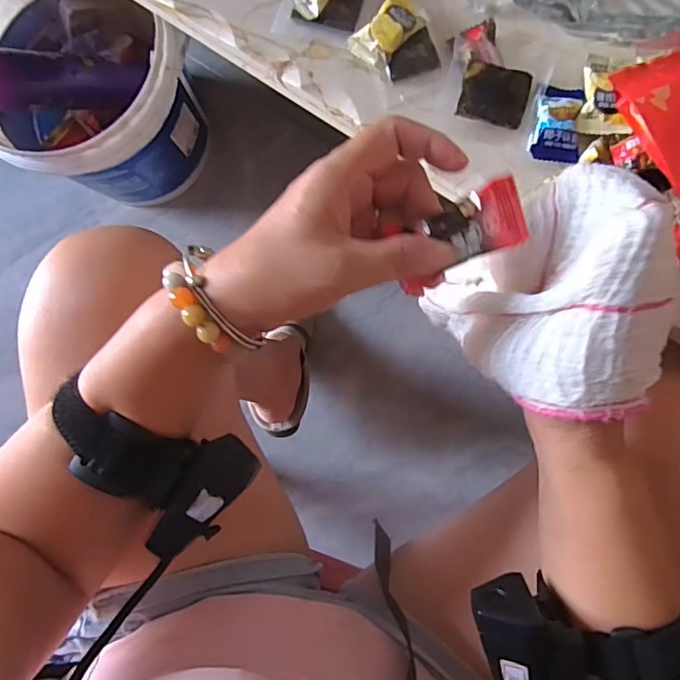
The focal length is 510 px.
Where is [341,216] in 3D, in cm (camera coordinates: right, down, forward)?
(0.1, -5.6, 22.9)

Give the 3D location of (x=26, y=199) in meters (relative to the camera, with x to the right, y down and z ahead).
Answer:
(-0.506, -0.227, 0.800)

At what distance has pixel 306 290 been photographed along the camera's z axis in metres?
0.225

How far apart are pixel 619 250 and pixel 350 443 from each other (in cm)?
63.3

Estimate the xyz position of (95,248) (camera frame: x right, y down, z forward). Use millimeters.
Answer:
(-158, -59, 322)

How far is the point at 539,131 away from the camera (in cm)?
31.0

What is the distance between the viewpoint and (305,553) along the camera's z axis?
450 millimetres

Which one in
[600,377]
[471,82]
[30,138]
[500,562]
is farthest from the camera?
[30,138]

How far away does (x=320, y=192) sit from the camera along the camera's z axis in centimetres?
22.6

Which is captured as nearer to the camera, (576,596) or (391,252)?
(391,252)

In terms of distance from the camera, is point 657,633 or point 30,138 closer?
point 657,633

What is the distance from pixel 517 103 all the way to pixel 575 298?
0.162 metres

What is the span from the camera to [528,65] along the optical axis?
0.322 m

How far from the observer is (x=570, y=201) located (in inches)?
9.73

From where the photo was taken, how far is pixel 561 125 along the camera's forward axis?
1.010ft

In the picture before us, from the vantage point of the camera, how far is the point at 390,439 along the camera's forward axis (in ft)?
2.615

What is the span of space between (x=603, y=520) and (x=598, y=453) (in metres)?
0.032

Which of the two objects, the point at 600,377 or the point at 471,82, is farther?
the point at 471,82

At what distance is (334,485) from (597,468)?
58.6 cm

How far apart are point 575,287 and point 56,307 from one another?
11.69 inches

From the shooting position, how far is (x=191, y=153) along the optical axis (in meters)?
0.720

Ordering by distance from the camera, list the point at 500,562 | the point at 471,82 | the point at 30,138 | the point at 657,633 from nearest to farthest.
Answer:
1. the point at 657,633
2. the point at 471,82
3. the point at 500,562
4. the point at 30,138
